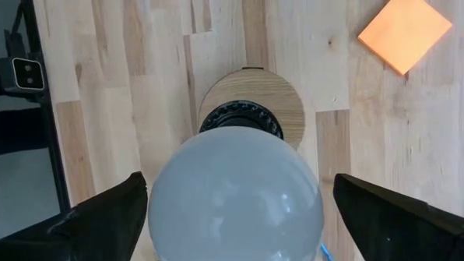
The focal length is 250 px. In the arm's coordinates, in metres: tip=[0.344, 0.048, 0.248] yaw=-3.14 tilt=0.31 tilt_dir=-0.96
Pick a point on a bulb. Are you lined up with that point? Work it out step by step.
Bulb: pixel (233, 206)
Where the gripper would land: (244, 184)
Offset right in the image: about -0.001 m
Offset up in the image: about 0.000 m
Image right, in the arm's axes = (cos(yaw), sin(yaw)) = (cos(-3.14), sin(-3.14)) = (-1.000, -0.002)
Image up, in the arm's axes = (-sin(yaw), cos(yaw)) = (0.002, -1.000)
Move = offset right * image right + offset up * image up = -0.001 * (-1.000, -0.002) + 0.000 * (0.002, -1.000) = (0.001, 0.000) m
Goal = tip + move = (0.344, 0.048) + (0.001, 0.000) = (0.345, 0.048) m
Length of the move = sqrt(0.001^2 + 0.000^2) = 0.001 m
Lined up (within 0.02 m)? 0.001 < 0.02, so yes
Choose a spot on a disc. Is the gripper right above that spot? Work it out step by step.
Disc: pixel (285, 98)
Where the gripper would land: (244, 184)
Offset right in the image: about 0.031 m
Offset up in the image: about 0.050 m
Image right, in the arm's axes = (cos(yaw), sin(yaw)) = (cos(-3.14), sin(-3.14)) = (-1.000, -0.002)
Image up, in the arm's axes = (-sin(yaw), cos(yaw)) = (0.002, -1.000)
Move = offset right * image right + offset up * image up = 0.031 * (-1.000, -0.002) + 0.050 * (0.002, -1.000) = (-0.031, -0.050) m
Goal = tip + move = (0.344, 0.048) + (-0.031, -0.050) = (0.313, -0.002) m
Length of the move = sqrt((-0.031)^2 + (-0.050)^2) = 0.059 m
Lined up (within 0.02 m)? 0.059 >= 0.02, so no
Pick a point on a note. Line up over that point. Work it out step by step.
Note: pixel (406, 31)
Where the gripper would land: (244, 184)
Offset right in the image: about 0.176 m
Offset up in the image: about 0.133 m
Image right, in the arm's axes = (cos(yaw), sin(yaw)) = (cos(-3.14), sin(-3.14)) = (-1.000, -0.002)
Image up, in the arm's axes = (-sin(yaw), cos(yaw)) = (0.002, -1.000)
Move = offset right * image right + offset up * image up = 0.176 * (-1.000, -0.002) + 0.133 * (0.002, -1.000) = (-0.176, -0.133) m
Goal = tip + move = (0.344, 0.048) + (-0.176, -0.133) = (0.168, -0.085) m
Length of the move = sqrt((-0.176)^2 + (-0.133)^2) = 0.221 m
Lined up already (within 0.02 m)? 0.221 >= 0.02, so no
